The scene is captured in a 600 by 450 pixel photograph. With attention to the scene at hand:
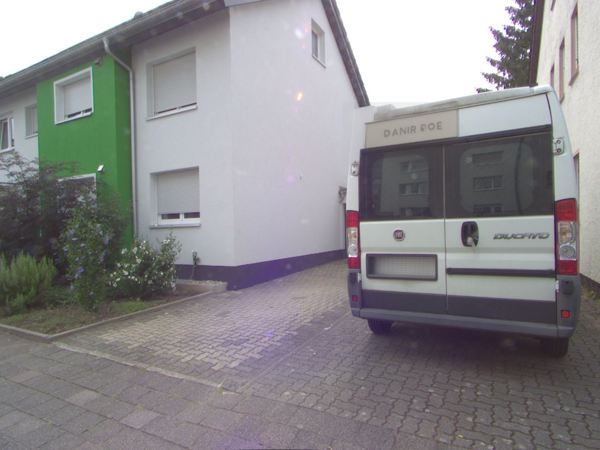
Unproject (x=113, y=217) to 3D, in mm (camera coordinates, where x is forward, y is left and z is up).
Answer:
(7547, 3950, 153)

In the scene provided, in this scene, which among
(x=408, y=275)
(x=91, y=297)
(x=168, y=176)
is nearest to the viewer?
(x=408, y=275)

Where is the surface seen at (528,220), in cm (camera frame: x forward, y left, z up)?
(330, -195, 4)

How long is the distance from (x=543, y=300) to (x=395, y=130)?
78.8 inches

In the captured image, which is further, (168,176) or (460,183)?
(168,176)

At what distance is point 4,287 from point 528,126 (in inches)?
301

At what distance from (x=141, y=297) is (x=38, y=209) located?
315 centimetres

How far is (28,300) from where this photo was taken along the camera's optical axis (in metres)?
6.08

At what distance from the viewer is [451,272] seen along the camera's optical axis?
3551 mm

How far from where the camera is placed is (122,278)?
21.8ft

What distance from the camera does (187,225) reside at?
28.0 ft

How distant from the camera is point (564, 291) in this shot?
315cm

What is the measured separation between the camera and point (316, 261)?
11743 millimetres

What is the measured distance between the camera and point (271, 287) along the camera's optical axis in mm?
8334

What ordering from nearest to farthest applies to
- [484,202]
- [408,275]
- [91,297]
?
[484,202]
[408,275]
[91,297]

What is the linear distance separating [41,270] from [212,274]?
129 inches

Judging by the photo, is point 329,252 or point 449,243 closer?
point 449,243

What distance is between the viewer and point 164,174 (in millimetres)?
9183

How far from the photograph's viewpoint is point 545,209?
10.5ft

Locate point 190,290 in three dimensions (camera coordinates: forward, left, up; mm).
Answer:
(7670, 2345, -1330)

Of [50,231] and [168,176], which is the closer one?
[50,231]

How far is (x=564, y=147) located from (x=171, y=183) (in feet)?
26.2

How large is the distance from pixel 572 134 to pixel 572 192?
472 mm
